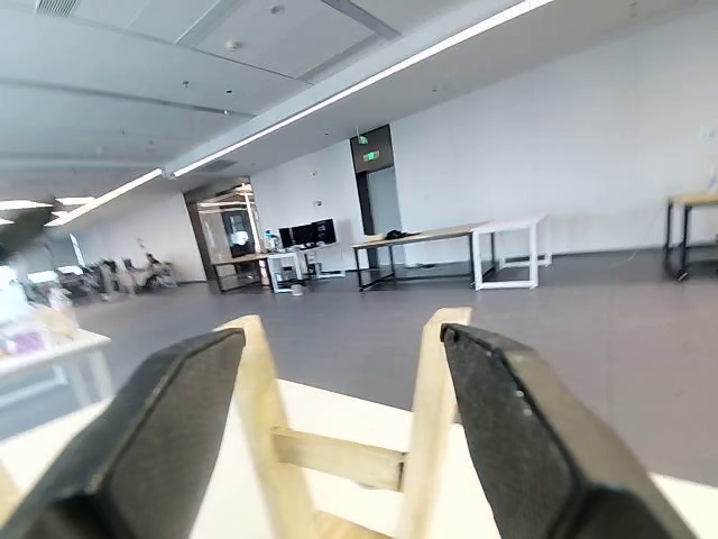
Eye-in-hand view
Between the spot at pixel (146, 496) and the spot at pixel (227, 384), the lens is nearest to the spot at pixel (146, 496).
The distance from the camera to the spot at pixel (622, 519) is 50 millimetres.
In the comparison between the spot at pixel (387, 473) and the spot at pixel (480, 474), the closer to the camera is the spot at pixel (480, 474).
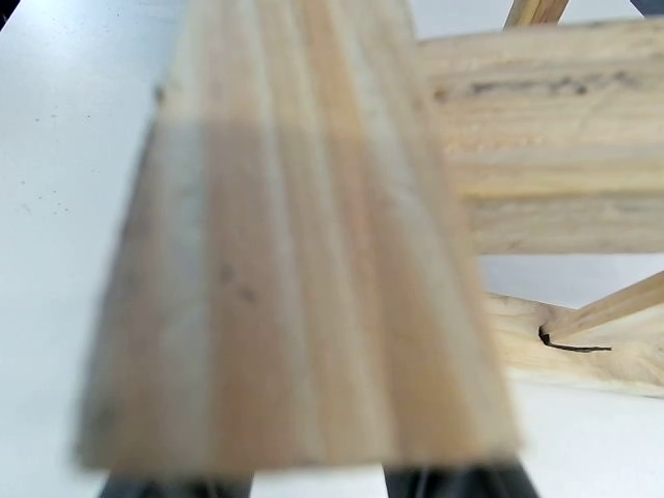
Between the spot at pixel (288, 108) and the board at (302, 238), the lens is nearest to the board at (302, 238).
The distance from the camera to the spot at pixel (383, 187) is 73 millimetres.
